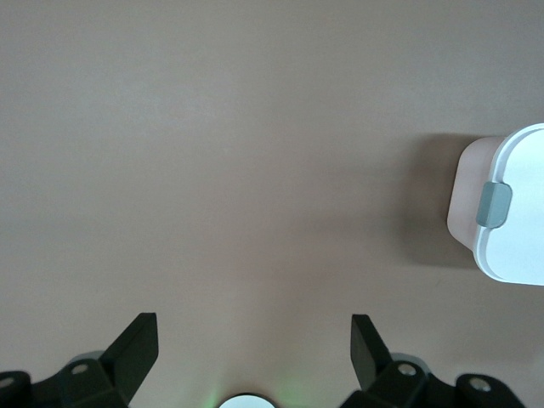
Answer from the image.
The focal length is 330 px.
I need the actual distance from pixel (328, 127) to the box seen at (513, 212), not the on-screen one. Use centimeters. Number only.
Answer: 31.4
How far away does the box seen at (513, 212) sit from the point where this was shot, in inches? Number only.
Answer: 18.6
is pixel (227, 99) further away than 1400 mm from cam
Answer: No
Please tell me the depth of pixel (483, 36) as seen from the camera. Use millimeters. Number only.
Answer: 561
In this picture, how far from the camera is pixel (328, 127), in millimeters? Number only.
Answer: 592
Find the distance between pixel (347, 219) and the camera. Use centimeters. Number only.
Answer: 63.0
